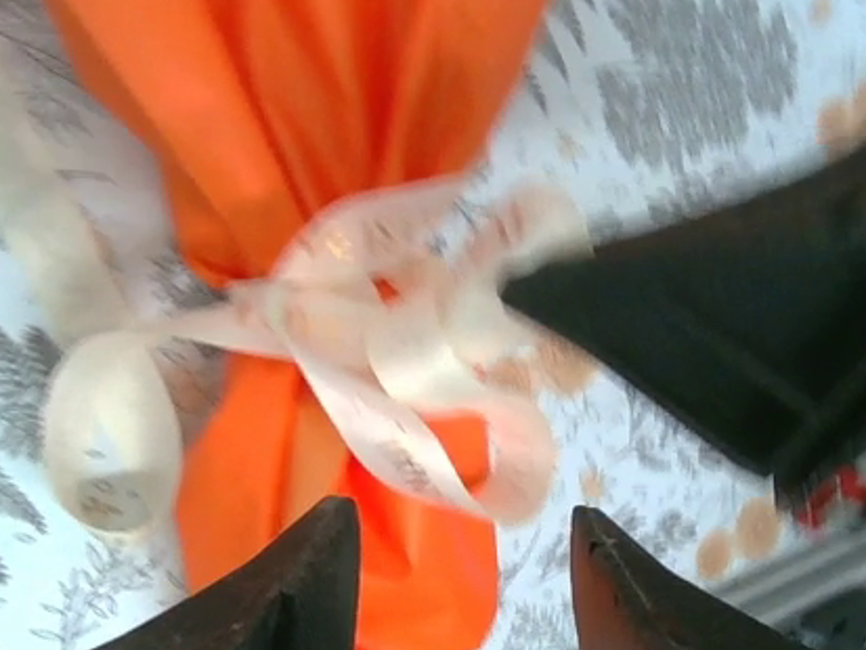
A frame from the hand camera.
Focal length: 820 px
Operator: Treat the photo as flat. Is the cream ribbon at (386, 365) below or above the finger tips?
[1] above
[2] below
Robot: [1] above
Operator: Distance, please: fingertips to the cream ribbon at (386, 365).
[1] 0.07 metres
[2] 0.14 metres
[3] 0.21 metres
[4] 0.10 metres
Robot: [4] 0.10 metres
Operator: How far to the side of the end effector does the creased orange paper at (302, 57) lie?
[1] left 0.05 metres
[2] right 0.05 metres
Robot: [1] left 0.05 metres
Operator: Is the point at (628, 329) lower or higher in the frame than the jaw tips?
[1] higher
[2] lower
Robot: [1] higher
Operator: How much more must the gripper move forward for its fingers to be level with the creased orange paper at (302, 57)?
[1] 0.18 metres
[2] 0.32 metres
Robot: [1] 0.18 metres
